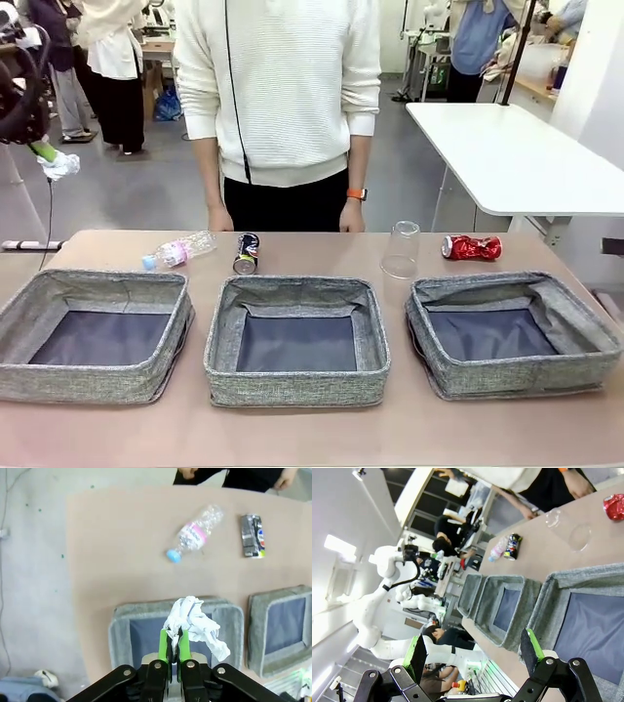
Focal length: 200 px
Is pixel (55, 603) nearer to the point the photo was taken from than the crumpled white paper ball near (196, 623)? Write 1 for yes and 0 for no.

0

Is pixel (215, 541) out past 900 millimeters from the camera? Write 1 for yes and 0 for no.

0

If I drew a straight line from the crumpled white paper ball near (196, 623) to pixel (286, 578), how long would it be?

about 499 millimeters

